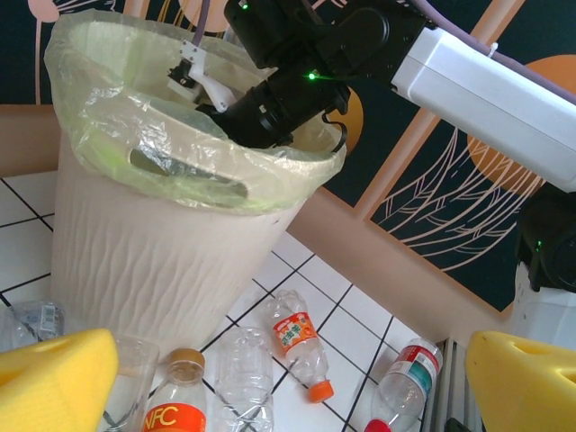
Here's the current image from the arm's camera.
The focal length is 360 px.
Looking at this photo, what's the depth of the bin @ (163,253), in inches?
11.8 inches.
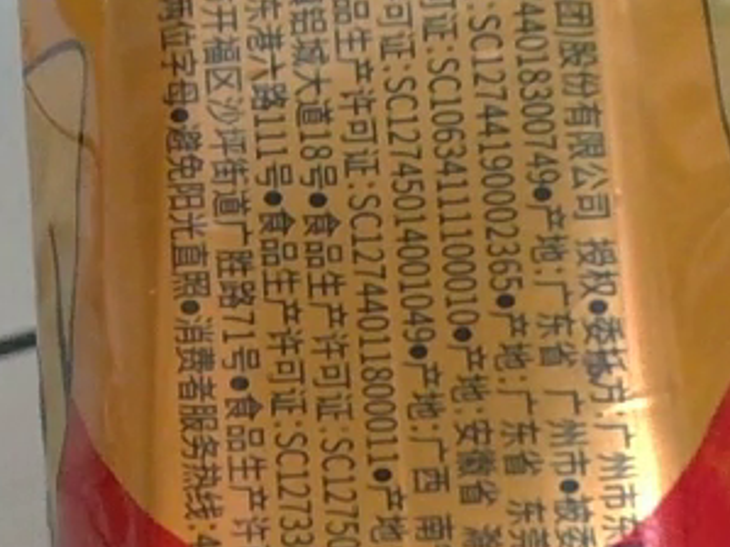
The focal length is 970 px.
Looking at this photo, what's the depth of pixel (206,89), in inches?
2.6 inches.
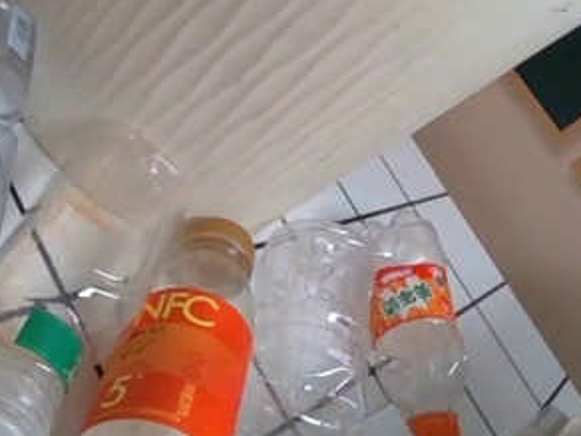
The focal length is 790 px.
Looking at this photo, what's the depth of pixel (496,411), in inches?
23.7 inches.
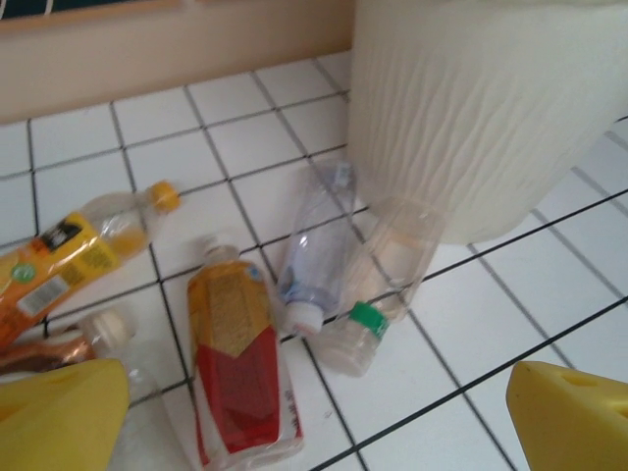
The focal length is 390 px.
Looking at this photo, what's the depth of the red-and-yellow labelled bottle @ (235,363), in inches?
10.1 inches.
